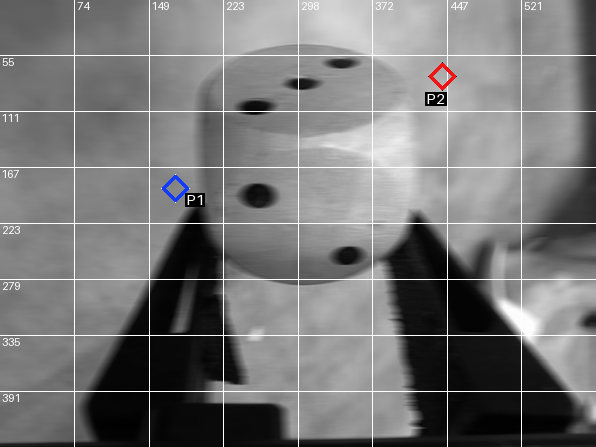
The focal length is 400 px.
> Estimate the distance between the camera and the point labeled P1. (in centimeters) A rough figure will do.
Approx. 44 cm
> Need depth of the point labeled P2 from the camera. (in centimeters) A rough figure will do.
Approx. 59 cm
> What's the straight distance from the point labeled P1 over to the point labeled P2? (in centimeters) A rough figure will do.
Approx. 41 cm
